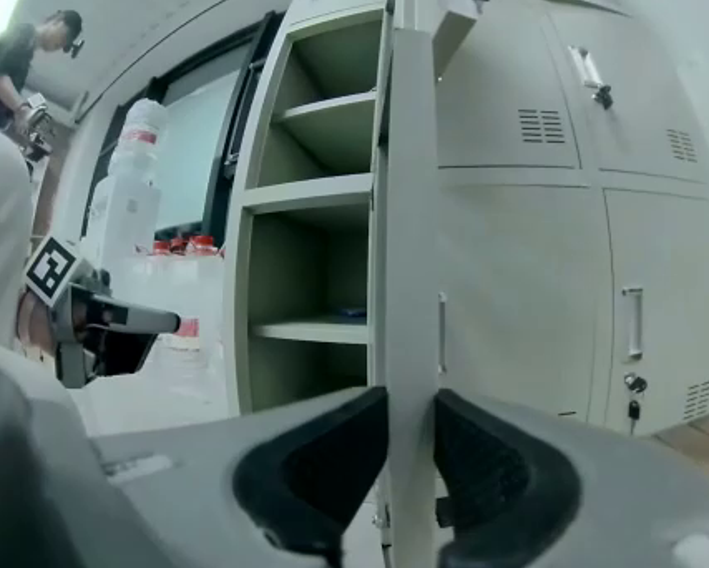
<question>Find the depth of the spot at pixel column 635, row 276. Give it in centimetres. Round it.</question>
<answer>21 centimetres</answer>
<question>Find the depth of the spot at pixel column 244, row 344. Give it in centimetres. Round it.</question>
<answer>45 centimetres</answer>
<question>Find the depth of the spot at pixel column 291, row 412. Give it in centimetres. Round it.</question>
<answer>9 centimetres</answer>
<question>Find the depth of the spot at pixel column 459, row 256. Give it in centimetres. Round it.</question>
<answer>30 centimetres</answer>
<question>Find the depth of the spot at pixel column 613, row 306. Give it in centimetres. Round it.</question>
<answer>22 centimetres</answer>
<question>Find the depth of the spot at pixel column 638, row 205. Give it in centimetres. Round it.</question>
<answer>20 centimetres</answer>
